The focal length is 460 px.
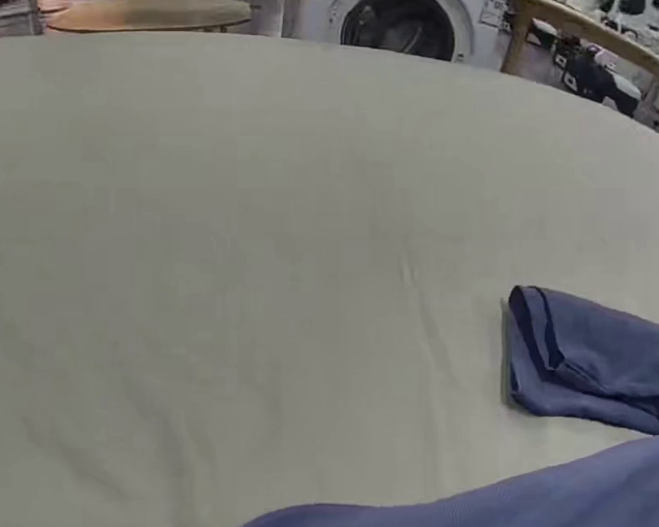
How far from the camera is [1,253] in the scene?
0.244 m

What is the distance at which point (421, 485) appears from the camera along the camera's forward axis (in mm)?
200

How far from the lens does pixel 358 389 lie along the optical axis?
0.777 ft

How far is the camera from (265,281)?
0.281 meters

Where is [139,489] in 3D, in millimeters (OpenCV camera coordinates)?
(-78, 95, 167)

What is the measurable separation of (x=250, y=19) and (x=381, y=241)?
137.4 cm

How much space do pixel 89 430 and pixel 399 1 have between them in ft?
4.601

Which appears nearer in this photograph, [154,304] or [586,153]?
[154,304]

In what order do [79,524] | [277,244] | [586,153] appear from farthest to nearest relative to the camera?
[586,153] > [277,244] > [79,524]

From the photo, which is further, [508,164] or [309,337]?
[508,164]

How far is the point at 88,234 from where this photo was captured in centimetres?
27.6

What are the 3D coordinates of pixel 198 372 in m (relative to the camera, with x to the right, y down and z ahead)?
(-0.064, 0.054, 0.220)

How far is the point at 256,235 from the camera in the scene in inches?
12.29

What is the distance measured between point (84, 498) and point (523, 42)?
170.0 centimetres

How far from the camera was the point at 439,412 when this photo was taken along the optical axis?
0.235 m

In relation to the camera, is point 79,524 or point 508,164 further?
point 508,164

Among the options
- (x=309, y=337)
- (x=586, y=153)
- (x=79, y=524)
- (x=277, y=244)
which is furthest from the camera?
(x=586, y=153)

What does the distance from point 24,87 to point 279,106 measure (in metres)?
0.311

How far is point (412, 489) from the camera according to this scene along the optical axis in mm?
199

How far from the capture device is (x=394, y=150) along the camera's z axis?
466 mm

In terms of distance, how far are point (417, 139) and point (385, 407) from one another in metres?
0.349

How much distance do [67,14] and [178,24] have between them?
0.480m

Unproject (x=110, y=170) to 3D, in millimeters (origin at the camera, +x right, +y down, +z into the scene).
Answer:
(-170, -80, 340)
